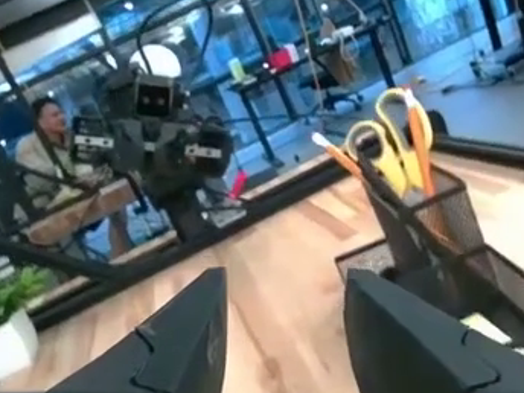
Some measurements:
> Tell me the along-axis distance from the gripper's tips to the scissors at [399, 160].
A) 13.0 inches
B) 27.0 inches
A
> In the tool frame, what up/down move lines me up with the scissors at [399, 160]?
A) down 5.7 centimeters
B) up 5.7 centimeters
A
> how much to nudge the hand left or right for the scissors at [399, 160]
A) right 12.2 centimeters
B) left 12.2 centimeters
A
